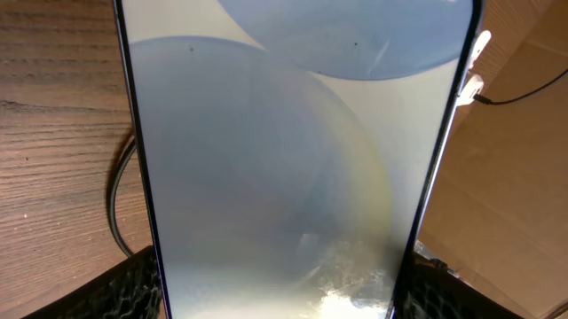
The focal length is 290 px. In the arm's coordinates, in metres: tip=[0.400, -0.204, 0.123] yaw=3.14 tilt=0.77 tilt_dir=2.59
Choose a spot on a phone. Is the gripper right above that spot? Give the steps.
Phone: at (293, 92)
Spot straight below the gripper: (281, 261)
Gap right in the picture ≈ 0.014 m
Gap up in the picture ≈ 0.054 m
Picture right, in the arm's axes = (cos(yaw), sin(yaw)) = (cos(3.14), sin(3.14)) = (-1.000, 0.002)
Picture up, in the arm's axes = (-sin(yaw), cos(yaw)) = (-0.002, -1.000)
Move = gap right · picture right + gap up · picture up = 0.014 · (-1.000, 0.002) + 0.054 · (-0.002, -1.000) = (-0.014, -0.054) m
Target = tip + move = (0.400, -0.204) + (-0.014, -0.054) = (0.386, -0.258) m
Distance to move = √((-0.014)² + (-0.054)²) = 0.056 m
Lined up (within 0.02 m)? 0.056 ≥ 0.02, so no
